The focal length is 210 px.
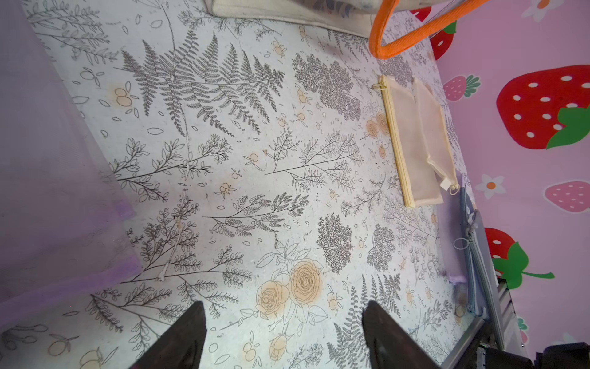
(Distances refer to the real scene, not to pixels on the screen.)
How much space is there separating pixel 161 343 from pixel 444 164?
47.7 cm

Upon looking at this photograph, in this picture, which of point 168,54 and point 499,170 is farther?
point 499,170

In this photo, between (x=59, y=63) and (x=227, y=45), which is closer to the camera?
(x=59, y=63)

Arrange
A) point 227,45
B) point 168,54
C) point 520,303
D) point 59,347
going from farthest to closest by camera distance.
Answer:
point 520,303, point 227,45, point 168,54, point 59,347

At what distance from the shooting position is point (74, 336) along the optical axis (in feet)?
0.385

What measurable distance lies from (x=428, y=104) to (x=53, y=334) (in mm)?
609

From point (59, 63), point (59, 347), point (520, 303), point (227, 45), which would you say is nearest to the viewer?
point (59, 347)

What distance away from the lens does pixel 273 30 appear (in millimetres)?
254

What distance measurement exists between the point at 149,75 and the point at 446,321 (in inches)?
20.03

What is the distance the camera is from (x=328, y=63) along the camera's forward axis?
0.994 feet

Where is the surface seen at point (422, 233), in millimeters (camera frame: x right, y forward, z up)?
(234, 357, -68)

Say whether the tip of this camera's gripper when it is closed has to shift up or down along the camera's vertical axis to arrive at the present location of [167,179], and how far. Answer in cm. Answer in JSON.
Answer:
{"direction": "up", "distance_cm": 5.9}

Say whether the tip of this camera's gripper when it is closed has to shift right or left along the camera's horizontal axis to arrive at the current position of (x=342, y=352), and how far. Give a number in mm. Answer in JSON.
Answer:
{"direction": "right", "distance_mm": 56}

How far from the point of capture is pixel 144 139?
0.156 m

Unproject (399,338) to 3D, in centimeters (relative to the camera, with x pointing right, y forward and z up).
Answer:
(3.8, 6.9, -4.6)

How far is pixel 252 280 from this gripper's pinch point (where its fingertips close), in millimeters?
92

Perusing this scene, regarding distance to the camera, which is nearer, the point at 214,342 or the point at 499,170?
the point at 214,342

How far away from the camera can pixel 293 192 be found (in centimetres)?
22.3

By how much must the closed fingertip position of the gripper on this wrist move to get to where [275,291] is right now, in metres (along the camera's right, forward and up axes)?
(-0.012, 0.093, -0.035)

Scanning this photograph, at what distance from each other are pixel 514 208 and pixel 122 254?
78.5cm

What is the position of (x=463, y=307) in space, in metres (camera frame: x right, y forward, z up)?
(0.330, 0.386, -0.203)

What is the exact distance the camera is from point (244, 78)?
0.216m

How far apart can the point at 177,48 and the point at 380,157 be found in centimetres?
29.6

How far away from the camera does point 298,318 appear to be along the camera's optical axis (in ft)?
0.644

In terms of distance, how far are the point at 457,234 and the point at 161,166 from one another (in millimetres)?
495

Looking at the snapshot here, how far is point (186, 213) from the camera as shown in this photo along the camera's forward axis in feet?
0.529

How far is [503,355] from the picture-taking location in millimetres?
346
